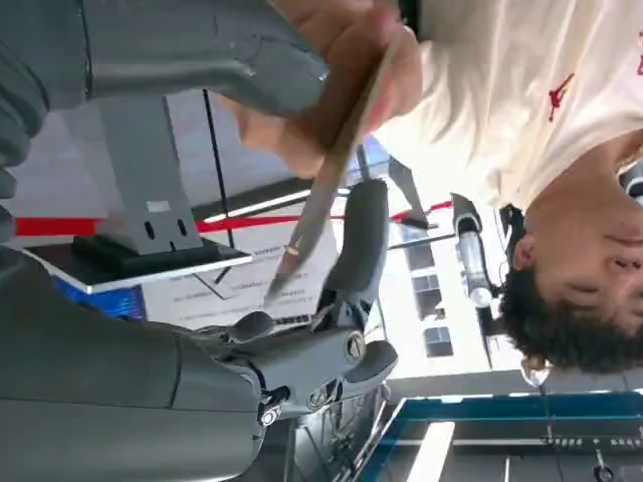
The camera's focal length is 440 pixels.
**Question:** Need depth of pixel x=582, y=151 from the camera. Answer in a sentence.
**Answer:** Pixel x=582, y=151 sits 586 mm from the camera.

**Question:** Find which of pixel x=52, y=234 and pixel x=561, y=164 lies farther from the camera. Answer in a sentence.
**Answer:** Checking pixel x=52, y=234 against pixel x=561, y=164, the farther from the camera turns out to be pixel x=52, y=234.

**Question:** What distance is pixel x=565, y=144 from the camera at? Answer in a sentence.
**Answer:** Pixel x=565, y=144 has a depth from the camera of 590 mm.

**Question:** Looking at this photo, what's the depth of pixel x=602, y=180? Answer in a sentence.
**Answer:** From where the picture was taken, pixel x=602, y=180 is about 572 mm away.

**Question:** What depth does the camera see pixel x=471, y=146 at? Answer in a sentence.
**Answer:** Relative to the camera, pixel x=471, y=146 sits at a depth of 585 mm.

